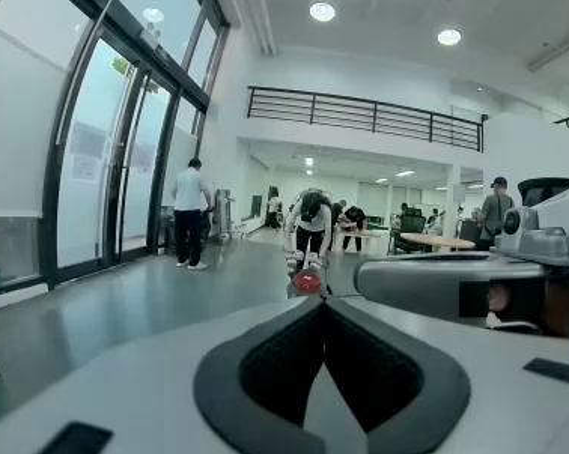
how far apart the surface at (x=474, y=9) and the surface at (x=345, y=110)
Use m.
~4.05 meters
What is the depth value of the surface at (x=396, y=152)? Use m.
~4.85 meters
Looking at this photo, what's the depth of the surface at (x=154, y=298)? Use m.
~2.12 meters
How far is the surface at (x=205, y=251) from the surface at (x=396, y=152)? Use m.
~4.73 meters
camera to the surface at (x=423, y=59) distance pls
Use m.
~4.23 meters
